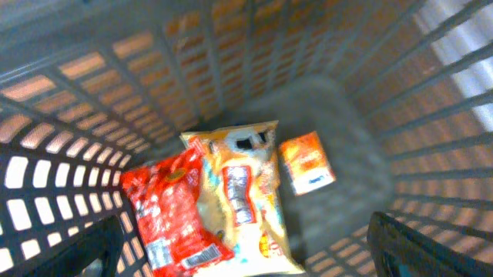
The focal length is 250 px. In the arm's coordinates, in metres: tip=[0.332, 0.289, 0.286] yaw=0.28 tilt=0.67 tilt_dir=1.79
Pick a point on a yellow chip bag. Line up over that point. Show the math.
Yellow chip bag: at (240, 181)
Going straight down, the gripper lands at: (237, 203)
Error right in the picture: about 0.004 m
Error up in the picture: about 0.027 m
Picture right, in the arm's axes = (cos(yaw), sin(yaw)) = (cos(0.28), sin(0.28)) = (0.961, 0.276)
Picture up, in the arm's axes = (-sin(yaw), cos(yaw)) = (-0.276, 0.961)
Move = error right * picture right + error up * picture up = 0.004 * (0.961, 0.276) + 0.027 * (-0.276, 0.961) = (-0.004, 0.027) m
Goal = tip + move = (0.332, 0.289) + (-0.004, 0.027) = (0.328, 0.316) m
Distance to move = sqrt((-0.004)^2 + 0.027^2) = 0.027 m
Lined up before moving (within 0.02 m)? 0.027 >= 0.02, so no
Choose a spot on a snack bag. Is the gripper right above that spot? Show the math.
Snack bag: at (302, 150)
Going straight down, the gripper lands at: (237, 203)
Error right in the picture: about 0.087 m
Error up in the picture: about 0.071 m
Picture right, in the arm's axes = (cos(yaw), sin(yaw)) = (cos(0.28), sin(0.28)) = (0.961, 0.276)
Picture up, in the arm's axes = (-sin(yaw), cos(yaw)) = (-0.276, 0.961)
Move = error right * picture right + error up * picture up = 0.087 * (0.961, 0.276) + 0.071 * (-0.276, 0.961) = (0.064, 0.092) m
Goal = tip + move = (0.332, 0.289) + (0.064, 0.092) = (0.396, 0.381) m
Distance to move = sqrt(0.064^2 + 0.092^2) = 0.112 m
Lined up (within 0.02 m)? 0.112 >= 0.02, so no
